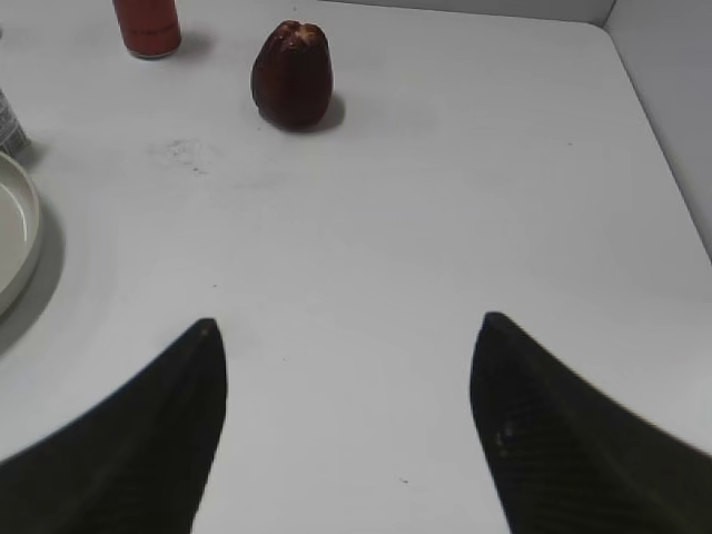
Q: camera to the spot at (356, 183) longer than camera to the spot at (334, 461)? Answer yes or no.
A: Yes.
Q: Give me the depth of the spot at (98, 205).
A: 40.9 cm.
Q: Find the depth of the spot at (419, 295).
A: 35.9 cm.
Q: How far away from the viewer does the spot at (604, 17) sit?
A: 61.6 cm.
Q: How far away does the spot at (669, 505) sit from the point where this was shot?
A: 5.7 cm.
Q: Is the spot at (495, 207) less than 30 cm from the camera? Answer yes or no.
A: No.
